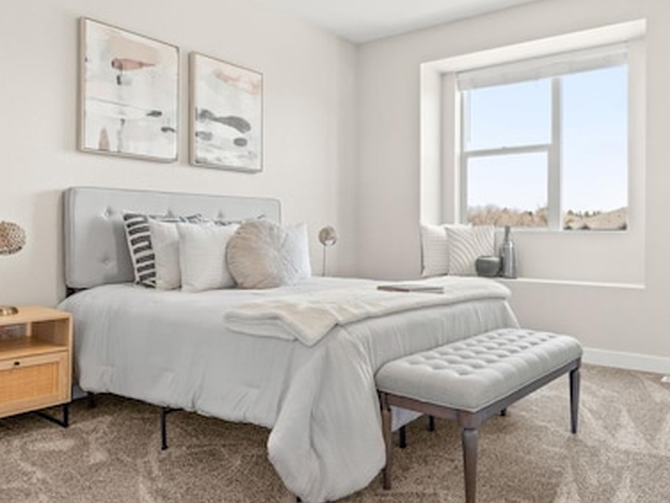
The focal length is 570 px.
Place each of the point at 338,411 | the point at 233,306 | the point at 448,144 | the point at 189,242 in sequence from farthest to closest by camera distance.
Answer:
the point at 448,144
the point at 189,242
the point at 233,306
the point at 338,411

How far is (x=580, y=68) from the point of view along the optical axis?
4.34 m

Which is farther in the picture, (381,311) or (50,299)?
(50,299)

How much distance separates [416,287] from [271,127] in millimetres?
2127

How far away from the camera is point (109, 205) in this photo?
342cm

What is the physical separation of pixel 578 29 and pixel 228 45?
2.54 meters

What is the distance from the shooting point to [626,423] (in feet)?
8.77

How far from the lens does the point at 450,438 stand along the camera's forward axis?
256cm

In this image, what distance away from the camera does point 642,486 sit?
2010mm

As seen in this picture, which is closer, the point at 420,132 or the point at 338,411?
the point at 338,411

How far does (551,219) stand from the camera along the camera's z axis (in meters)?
4.54

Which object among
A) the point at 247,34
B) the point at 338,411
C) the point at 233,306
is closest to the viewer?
the point at 338,411

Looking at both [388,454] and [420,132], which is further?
[420,132]

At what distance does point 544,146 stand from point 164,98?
2956mm

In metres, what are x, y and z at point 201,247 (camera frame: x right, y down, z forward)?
(-0.71, -0.02, 3.17)

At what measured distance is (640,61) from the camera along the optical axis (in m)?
4.04

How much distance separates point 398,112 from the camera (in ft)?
16.5

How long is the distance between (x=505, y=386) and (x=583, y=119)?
3.17 m

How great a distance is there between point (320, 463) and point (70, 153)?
93.2 inches

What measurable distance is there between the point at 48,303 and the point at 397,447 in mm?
2041

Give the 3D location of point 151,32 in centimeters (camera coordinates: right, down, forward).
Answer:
(-114, -138, 369)

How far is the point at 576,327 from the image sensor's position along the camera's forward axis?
158 inches

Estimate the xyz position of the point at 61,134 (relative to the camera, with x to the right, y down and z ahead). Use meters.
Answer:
(-1.49, -0.65, 3.31)
